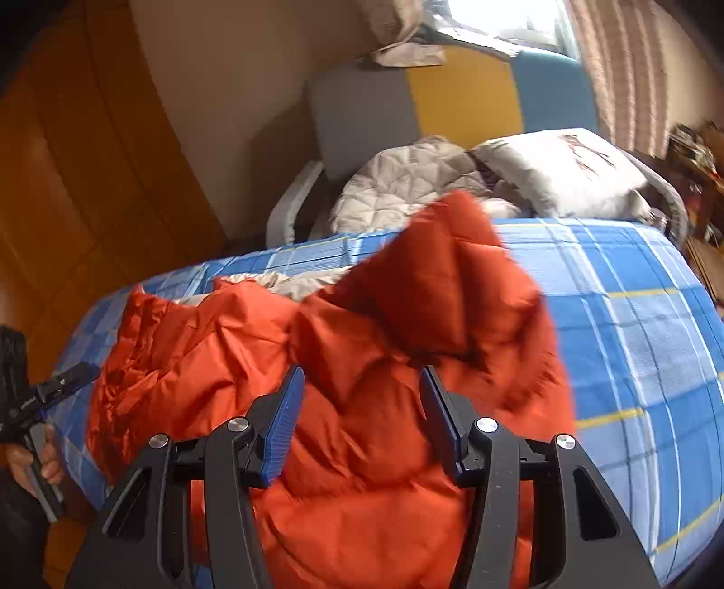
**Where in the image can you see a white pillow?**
(560, 168)

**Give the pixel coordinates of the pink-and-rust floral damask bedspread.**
no pink-and-rust floral damask bedspread in view

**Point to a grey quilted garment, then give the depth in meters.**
(403, 182), 0.755 m

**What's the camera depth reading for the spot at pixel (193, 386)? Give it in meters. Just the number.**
0.156

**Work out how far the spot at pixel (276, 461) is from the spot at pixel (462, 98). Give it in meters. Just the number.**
1.051

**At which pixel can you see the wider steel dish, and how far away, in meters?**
can't see any wider steel dish

